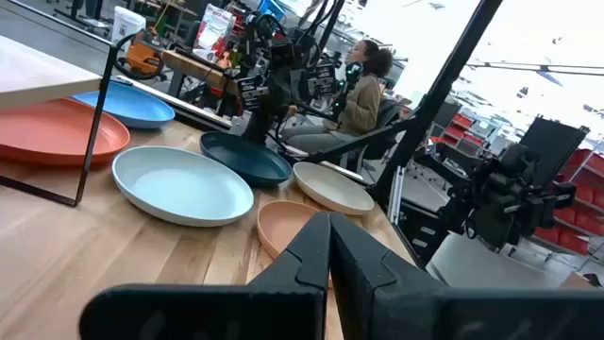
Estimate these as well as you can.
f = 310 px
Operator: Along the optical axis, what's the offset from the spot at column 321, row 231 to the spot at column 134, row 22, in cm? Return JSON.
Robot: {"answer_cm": 455.5}
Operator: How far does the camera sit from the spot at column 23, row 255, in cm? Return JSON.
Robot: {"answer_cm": 26.1}
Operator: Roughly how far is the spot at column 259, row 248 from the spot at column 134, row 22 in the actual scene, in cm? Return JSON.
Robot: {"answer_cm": 548.8}
